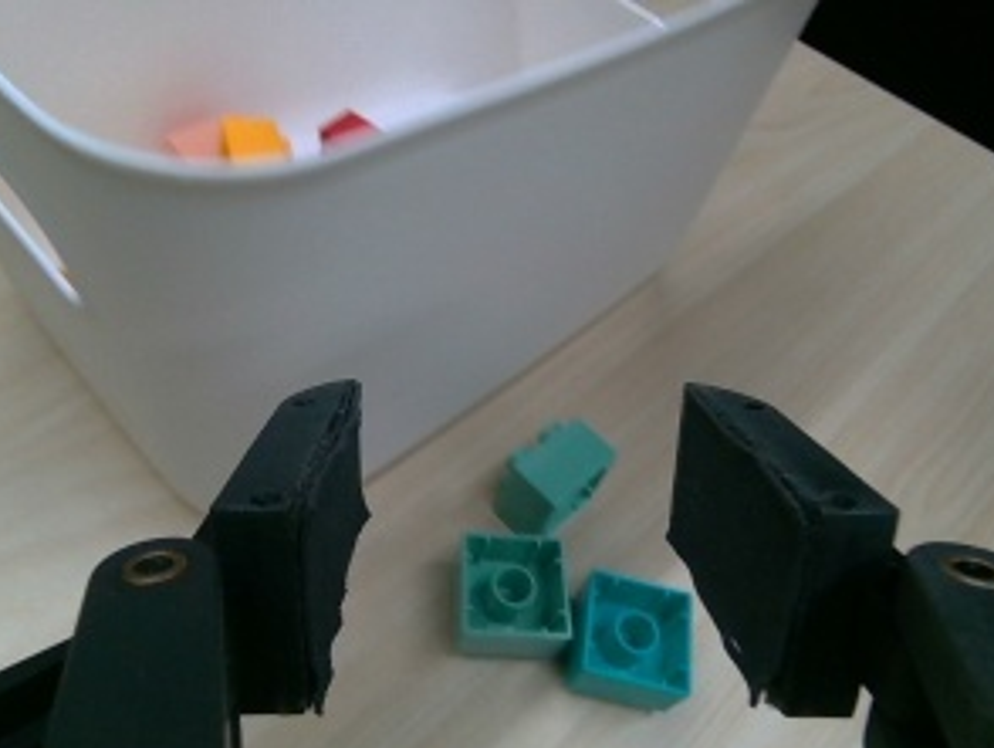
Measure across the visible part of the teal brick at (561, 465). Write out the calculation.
True size ~ 4.2 cm
Edge pixels: (505, 522), (593, 434)
Size in the image = sqrt((593 - 505)**2 + (522 - 434)**2) = 124 px
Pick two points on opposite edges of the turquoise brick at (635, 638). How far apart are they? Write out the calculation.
True size ~ 3.5 cm
Edge pixels: (624, 700), (646, 584)
Size in the image = sqrt((646 - 624)**2 + (700 - 584)**2) = 118 px
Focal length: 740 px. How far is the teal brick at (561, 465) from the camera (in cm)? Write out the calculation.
Distance = focal length * true size / size in the image = 740 * 4.2 / 124 = 25.1 cm
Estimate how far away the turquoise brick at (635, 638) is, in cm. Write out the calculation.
Distance = focal length * true size / size in the image = 740 * 3.5 / 118 = 21.9 cm
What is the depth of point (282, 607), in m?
0.074
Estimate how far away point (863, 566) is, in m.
0.071
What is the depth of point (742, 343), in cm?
32.3
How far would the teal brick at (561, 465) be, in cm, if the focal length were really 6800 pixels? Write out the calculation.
Distance = focal length * true size / size in the image = 6800 * 4.2 / 124 = 230.3 cm
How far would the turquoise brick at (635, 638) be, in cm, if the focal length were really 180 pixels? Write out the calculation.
Distance = focal length * true size / size in the image = 180 * 3.5 / 118 = 5.3 cm
